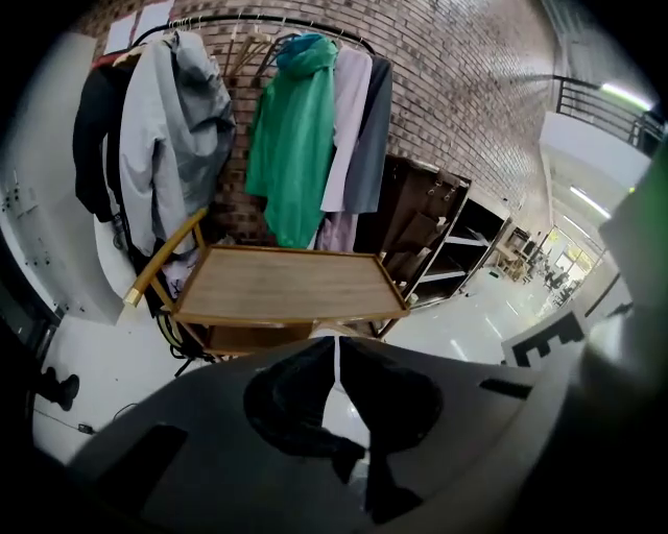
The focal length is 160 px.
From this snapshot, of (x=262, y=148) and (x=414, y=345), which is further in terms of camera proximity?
(x=414, y=345)

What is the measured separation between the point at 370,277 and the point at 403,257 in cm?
26.7

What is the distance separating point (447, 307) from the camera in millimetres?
1580

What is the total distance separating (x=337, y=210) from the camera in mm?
503

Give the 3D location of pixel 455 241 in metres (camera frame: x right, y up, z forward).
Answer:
(0.718, 0.135, 0.797)

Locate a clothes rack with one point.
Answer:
(284,22)

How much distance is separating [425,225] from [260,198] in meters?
0.851

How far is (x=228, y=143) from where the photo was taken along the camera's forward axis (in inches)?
21.60

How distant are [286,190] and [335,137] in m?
0.217

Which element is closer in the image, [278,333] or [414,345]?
[278,333]

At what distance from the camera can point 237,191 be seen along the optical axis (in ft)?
2.431

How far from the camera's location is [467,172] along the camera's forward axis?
1.067 m

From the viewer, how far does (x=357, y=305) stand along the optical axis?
1.459 ft

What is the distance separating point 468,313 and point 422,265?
155.7cm

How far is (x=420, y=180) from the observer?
50.2 cm

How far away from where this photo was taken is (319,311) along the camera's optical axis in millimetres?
403

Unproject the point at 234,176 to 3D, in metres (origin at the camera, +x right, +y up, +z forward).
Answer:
(-0.531, 0.463, 0.687)

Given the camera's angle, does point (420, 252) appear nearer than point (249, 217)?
Yes
